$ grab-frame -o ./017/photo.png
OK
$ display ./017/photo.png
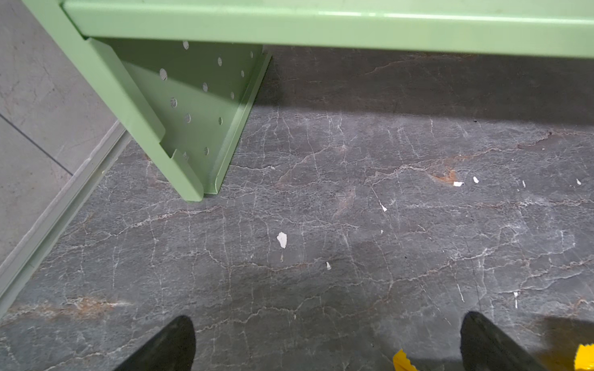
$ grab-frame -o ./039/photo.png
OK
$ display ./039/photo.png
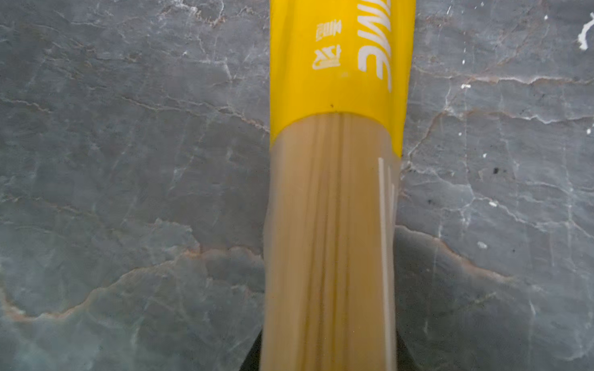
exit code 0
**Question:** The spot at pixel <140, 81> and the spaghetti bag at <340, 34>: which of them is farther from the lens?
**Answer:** The spot at pixel <140, 81>, by depth.

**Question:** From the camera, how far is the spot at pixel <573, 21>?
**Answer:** 5.2 in, roughly.

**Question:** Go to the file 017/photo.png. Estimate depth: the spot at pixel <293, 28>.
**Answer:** 3.5 in or so.

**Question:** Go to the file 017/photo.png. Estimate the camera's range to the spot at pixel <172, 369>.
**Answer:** 3.6 in or so.

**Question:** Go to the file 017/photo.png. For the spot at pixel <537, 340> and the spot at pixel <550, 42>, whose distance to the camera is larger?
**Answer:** It would be the spot at pixel <537, 340>.

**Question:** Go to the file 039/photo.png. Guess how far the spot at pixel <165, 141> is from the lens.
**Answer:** 5.9 in from the camera.

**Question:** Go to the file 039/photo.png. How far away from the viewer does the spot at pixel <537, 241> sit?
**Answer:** Depth: 4.1 in.

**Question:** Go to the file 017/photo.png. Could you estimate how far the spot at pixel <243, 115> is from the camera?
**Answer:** I'd estimate 9.6 in.

